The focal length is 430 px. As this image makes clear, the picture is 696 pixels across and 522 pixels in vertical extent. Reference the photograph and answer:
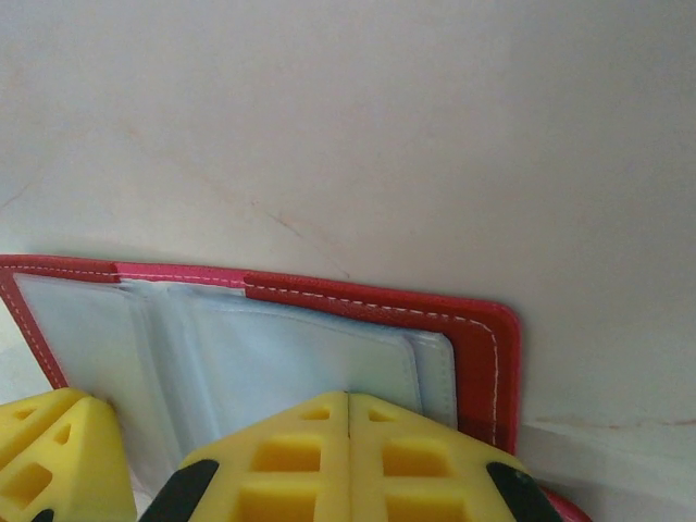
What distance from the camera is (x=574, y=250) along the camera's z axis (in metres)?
0.065

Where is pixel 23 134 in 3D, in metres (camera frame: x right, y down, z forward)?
(-0.091, -0.036, 0.119)

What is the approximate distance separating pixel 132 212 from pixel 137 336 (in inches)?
1.46

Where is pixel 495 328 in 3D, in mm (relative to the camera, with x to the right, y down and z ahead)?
(26, 12, 74)

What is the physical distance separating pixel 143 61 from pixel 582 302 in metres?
0.097

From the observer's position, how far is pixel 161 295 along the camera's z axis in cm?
11.3

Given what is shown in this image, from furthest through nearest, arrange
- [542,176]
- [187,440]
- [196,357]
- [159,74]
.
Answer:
[187,440] → [196,357] → [159,74] → [542,176]

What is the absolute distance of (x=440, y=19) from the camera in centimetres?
6.1

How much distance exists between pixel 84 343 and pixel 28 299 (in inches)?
1.00

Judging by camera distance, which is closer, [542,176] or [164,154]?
[542,176]

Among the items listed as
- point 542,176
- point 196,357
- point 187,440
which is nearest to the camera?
point 542,176

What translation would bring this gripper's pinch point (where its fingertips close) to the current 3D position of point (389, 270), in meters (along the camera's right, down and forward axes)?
(0.007, -0.032, -0.012)

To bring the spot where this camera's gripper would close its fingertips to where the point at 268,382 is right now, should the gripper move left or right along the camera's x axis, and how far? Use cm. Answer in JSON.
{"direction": "left", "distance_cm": 2.1}

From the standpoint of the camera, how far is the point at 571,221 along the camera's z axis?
64mm

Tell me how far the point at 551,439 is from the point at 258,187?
7.6 cm

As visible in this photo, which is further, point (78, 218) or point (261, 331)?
point (78, 218)

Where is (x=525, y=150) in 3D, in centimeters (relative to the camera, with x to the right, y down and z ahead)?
(2.7, -1.6, 6.3)

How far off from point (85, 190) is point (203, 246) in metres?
0.042

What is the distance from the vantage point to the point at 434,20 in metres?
0.062

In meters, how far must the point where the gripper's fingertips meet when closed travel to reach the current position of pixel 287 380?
0.019

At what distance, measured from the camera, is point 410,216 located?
0.248 feet

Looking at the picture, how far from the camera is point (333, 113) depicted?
0.075m

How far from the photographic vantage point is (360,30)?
0.067m

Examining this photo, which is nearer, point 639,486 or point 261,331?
point 639,486

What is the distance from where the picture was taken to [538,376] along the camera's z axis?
76 millimetres

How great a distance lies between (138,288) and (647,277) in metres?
0.115

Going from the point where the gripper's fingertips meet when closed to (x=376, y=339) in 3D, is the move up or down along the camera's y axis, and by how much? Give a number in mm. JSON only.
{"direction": "up", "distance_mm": 18}
